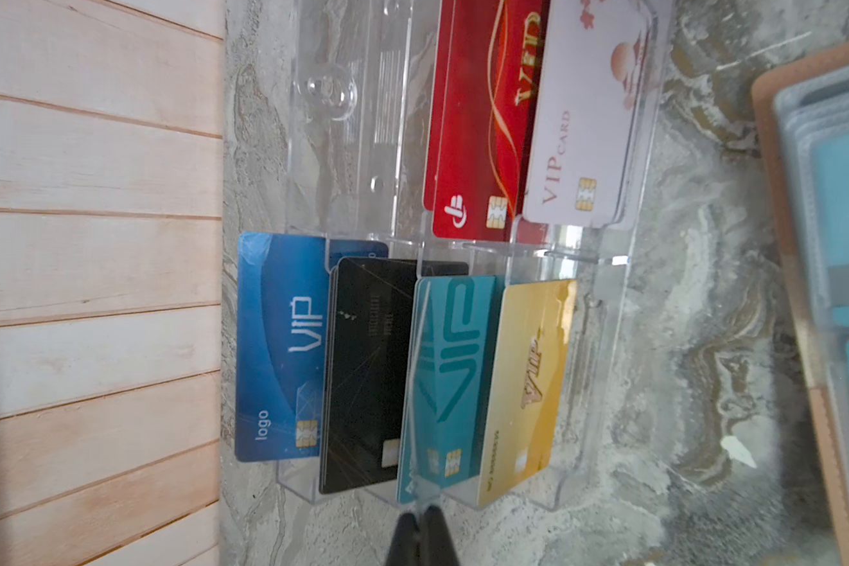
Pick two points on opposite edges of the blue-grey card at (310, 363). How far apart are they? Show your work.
Physical size ~ 8.5 cm
Edges: (309, 456), (312, 237)
Size in the image = sqrt((312 - 309)**2 + (456 - 237)**2) = 219 px
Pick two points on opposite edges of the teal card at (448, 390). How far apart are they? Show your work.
Physical size ~ 8.4 cm
Edges: (439, 486), (460, 276)
Size in the image = sqrt((460 - 439)**2 + (486 - 276)**2) = 211 px
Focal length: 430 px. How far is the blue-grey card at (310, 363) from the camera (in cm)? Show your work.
Depth = focal length * physical size / size in the image = 430 * 8.5 / 219 = 16.7 cm
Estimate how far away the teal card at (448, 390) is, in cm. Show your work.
Depth = focal length * physical size / size in the image = 430 * 8.4 / 211 = 17.1 cm
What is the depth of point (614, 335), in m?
0.19
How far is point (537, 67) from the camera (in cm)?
15.9
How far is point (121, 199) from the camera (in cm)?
34.8
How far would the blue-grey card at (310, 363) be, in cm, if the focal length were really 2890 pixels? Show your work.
Depth = focal length * physical size / size in the image = 2890 * 8.5 / 219 = 112.2 cm
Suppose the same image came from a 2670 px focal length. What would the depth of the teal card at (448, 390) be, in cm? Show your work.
Depth = focal length * physical size / size in the image = 2670 * 8.4 / 211 = 106.3 cm
